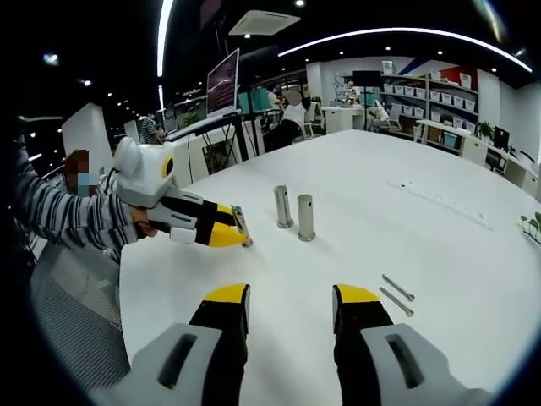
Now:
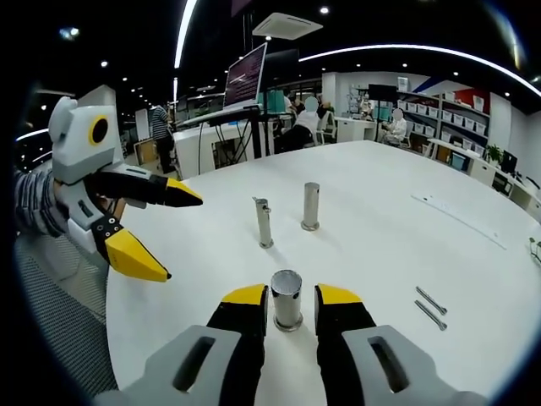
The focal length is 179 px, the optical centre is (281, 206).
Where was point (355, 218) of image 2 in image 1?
[328, 212]
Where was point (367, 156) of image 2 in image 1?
[349, 147]
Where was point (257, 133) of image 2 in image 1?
[241, 136]
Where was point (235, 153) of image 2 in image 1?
[226, 154]
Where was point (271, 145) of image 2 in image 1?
[261, 142]
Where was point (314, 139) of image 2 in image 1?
[303, 132]
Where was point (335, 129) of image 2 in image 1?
[323, 120]
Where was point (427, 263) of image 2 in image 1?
[398, 250]
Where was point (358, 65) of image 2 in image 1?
[341, 53]
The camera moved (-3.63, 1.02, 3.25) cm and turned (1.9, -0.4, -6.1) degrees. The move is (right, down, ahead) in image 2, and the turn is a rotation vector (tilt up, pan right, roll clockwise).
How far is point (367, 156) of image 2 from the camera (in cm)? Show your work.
In image 1: (349, 147)
Lens distortion: too large to triangulate
Estimated depth ≈ 60.0 cm
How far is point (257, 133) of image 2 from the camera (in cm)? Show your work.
In image 1: (241, 136)
Lens distortion: too large to triangulate
Estimated depth ≈ 75.8 cm
